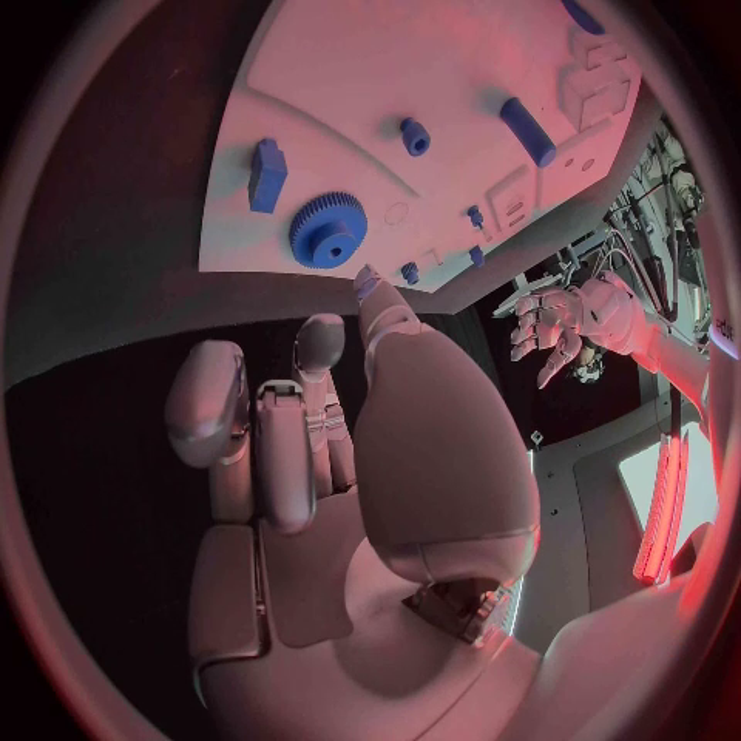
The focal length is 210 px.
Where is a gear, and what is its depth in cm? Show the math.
Location: (326, 230)
Endpoints: (328, 193), (328, 267)
Apparent span = 267 - 193 = 74 px
True span ≈ 4.4 cm
Depth = focal length · true span / apparent span = 210 · 4.4 / 74 = 12.5 cm
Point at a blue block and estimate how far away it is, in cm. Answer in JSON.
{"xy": [267, 173], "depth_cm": 6.7}
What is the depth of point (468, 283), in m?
0.454
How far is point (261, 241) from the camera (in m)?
0.129
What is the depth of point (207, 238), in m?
0.101
